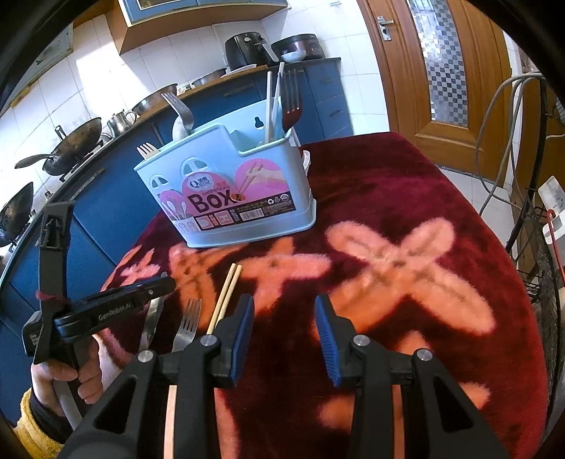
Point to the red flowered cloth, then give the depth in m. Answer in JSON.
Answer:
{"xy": [406, 198], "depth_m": 0.227}

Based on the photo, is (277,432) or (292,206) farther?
(292,206)

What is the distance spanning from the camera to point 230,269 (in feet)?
0.706

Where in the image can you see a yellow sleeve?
[36, 431]

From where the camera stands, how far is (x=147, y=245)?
1.128 feet

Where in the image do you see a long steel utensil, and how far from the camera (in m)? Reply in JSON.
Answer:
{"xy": [152, 318], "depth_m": 0.205}

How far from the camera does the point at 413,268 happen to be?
15.8 centimetres

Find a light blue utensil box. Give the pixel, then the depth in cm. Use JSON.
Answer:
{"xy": [226, 191], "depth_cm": 21.3}

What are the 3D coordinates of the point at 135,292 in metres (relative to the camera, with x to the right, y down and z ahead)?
(-0.118, 0.037, 0.141)

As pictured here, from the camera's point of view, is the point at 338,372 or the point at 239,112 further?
the point at 239,112

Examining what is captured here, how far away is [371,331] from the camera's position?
0.431 feet

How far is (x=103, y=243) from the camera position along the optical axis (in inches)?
20.66

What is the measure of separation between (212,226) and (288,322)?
154 millimetres

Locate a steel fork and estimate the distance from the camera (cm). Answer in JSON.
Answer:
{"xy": [187, 325], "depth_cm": 18.5}

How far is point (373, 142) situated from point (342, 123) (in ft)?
3.696

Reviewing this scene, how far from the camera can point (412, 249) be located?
0.576 feet

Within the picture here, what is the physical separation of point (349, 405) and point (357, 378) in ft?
0.197

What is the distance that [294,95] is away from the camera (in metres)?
0.138

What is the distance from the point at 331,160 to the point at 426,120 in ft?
3.960

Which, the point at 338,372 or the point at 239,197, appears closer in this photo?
the point at 338,372

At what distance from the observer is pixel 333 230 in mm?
228

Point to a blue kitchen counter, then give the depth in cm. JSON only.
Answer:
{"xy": [106, 198], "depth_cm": 49.6}

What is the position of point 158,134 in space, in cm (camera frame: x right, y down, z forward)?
(-40.9, -36.4, 55.5)
